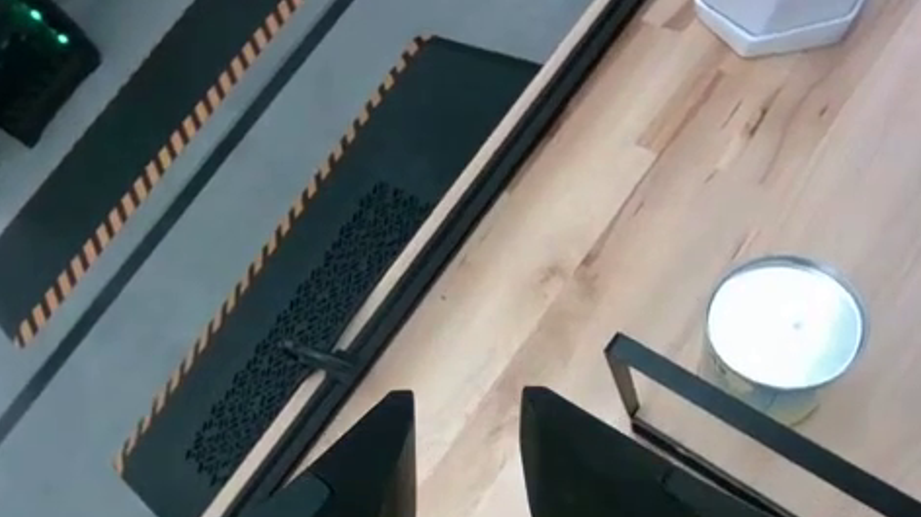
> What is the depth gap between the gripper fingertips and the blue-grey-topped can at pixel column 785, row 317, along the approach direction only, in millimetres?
About 185 mm
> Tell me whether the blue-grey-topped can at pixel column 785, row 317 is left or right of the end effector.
Right
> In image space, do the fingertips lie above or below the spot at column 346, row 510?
Above
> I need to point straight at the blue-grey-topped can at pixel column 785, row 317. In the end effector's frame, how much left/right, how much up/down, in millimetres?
170 mm right and 52 mm down
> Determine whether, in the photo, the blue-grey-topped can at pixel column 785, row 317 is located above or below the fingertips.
Above
